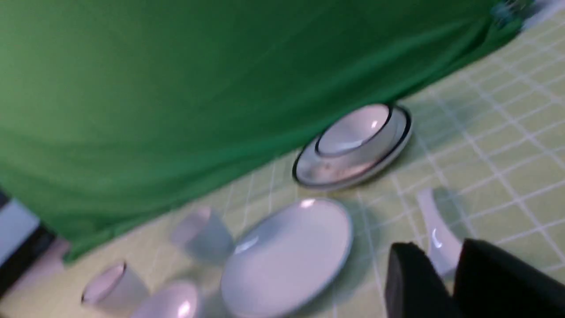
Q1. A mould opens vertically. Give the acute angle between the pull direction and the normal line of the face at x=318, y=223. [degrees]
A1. 16°

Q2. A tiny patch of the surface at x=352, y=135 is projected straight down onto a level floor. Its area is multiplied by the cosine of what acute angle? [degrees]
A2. 37°

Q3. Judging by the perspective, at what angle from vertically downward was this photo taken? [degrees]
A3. 67°

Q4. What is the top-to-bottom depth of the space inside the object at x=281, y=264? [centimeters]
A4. 1.4 cm

